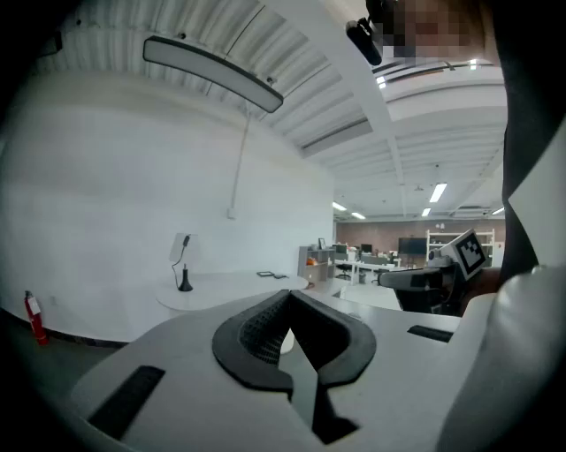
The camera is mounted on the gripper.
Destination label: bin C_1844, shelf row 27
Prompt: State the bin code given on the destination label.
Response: The bin code is C_1844.

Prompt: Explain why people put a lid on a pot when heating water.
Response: A lid traps heat and steam, so the water boils faster.

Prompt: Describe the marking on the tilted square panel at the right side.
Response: A black and white blocky marker pattern

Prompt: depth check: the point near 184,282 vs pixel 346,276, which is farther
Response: pixel 346,276

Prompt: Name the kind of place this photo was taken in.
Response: It was taken in an indoor office or workshop space with white walls.

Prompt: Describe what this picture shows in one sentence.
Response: A wide-angle view past black gripper jaws shows a white-walled office with pale tables, a small black device on a stand, a red fire extinguisher, and desks in the background.

